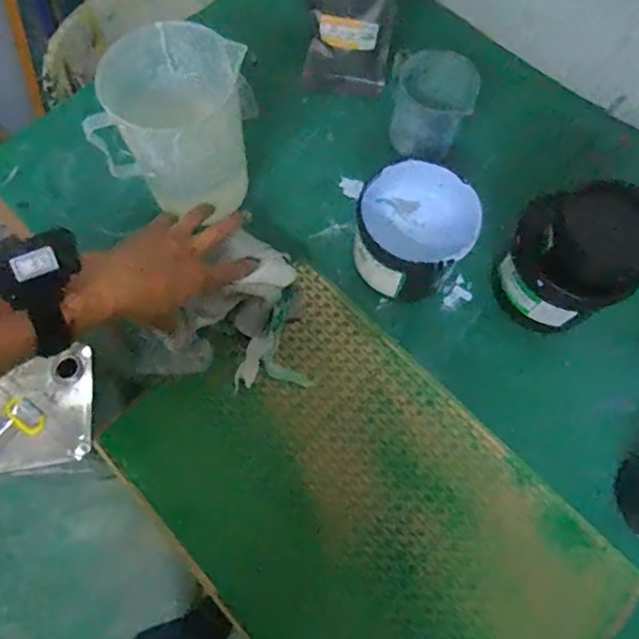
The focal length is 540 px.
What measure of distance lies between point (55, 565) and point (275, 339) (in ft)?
3.43

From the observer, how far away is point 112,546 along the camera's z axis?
1.33m

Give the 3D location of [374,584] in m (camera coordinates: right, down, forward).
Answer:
(0.052, 0.251, 0.547)

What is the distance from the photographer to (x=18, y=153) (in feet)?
2.27

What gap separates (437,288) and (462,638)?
13.37 inches

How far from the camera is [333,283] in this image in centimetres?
64.5

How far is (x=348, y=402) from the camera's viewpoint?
0.59 meters

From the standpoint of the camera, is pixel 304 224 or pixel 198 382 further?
pixel 304 224

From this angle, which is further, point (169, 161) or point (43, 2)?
point (43, 2)

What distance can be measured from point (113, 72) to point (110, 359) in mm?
741

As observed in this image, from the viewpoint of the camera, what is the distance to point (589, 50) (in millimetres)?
709

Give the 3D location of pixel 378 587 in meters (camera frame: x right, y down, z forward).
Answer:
(0.056, 0.254, 0.546)

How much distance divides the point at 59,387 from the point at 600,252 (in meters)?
1.02

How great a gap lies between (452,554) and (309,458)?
165mm

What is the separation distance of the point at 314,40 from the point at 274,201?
0.22m

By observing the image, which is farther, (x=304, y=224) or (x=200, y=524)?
(x=304, y=224)

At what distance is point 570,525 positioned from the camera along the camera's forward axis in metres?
0.57

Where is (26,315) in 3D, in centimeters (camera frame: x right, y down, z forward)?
(-20.9, -0.3, 38.3)

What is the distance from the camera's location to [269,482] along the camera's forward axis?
1.892 ft

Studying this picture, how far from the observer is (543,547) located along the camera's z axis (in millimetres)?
556

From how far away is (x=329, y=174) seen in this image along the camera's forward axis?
702mm

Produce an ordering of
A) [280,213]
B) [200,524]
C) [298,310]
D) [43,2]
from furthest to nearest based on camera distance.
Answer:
[43,2]
[280,213]
[298,310]
[200,524]

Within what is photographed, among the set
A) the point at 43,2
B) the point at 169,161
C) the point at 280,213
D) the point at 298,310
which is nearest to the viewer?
the point at 169,161
